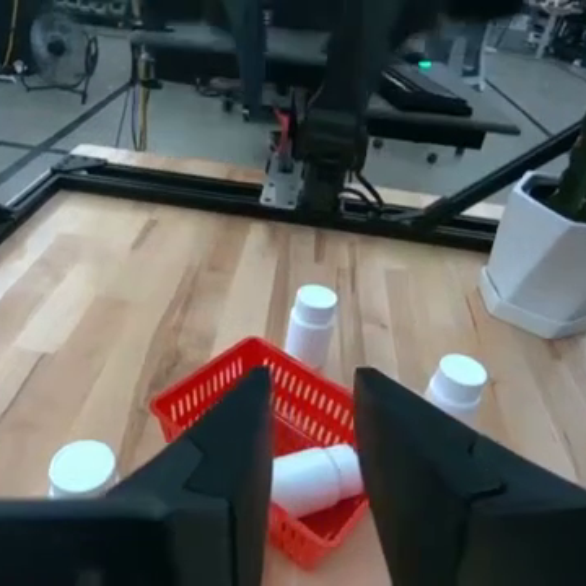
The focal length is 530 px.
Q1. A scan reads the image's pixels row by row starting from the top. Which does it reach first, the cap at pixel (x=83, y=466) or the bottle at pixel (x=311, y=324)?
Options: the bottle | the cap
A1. the bottle

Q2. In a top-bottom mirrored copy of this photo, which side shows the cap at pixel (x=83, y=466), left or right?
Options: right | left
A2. left

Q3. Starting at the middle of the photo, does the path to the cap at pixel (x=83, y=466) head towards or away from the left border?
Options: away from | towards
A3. towards

